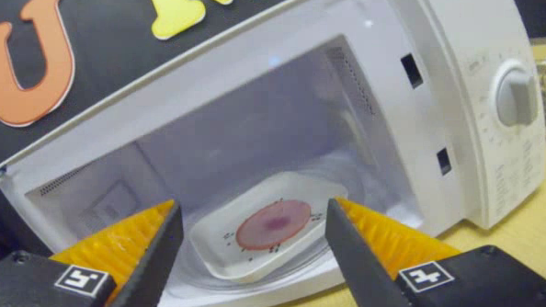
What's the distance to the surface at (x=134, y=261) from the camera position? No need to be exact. 10 cm.
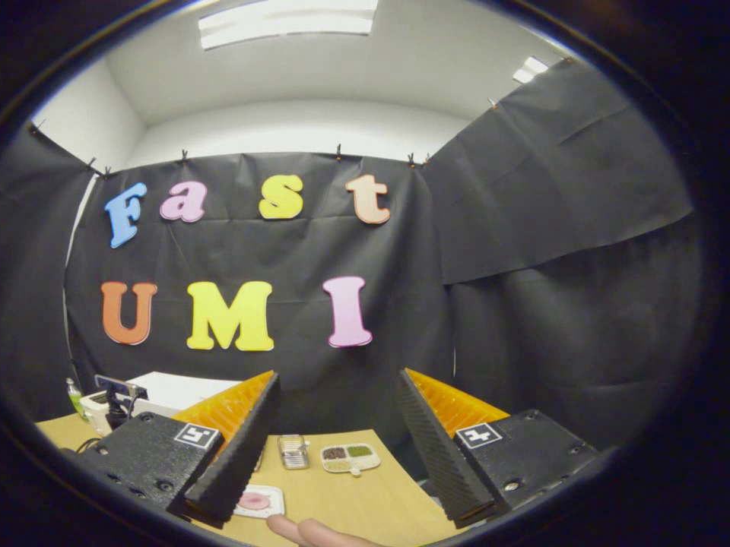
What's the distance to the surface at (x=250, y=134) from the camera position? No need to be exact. 110 cm.
